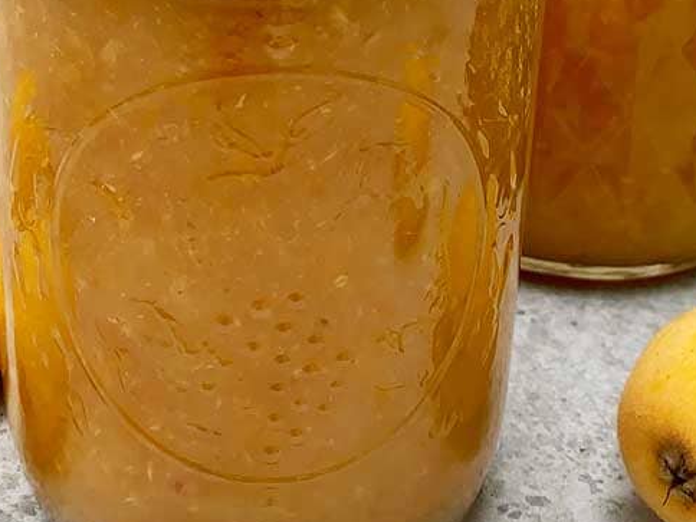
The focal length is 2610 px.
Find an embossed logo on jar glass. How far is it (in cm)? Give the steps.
Position in the image: (269, 266)
Opposite edges: (62, 308), (486, 222)
Size in the image = sqrt((486 - 62)**2 + (308 - 222)**2) = 433 px
Actual size ~ 5.1 cm
Depth = focal length * actual size / size in the image = 2610 * 5.1 / 433 = 30.7 cm
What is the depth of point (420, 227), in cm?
30.6
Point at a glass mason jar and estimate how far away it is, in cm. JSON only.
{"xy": [261, 94], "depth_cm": 29.4}
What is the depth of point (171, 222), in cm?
30.1
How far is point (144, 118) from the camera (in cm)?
29.9
